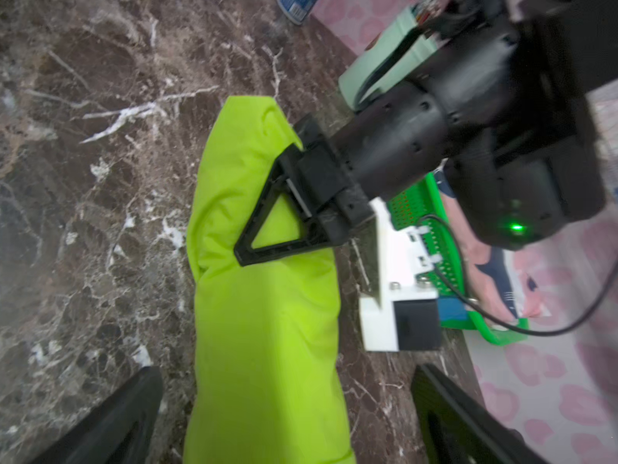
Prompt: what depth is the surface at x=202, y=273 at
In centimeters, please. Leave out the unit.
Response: 18.4

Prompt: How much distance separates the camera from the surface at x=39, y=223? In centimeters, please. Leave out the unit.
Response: 15.4

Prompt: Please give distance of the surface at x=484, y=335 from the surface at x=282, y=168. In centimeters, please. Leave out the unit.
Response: 35.0

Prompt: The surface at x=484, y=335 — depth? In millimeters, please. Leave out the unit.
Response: 357

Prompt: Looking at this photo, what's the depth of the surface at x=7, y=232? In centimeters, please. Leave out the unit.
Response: 14.2

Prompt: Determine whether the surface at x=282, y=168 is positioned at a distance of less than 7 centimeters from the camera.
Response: no

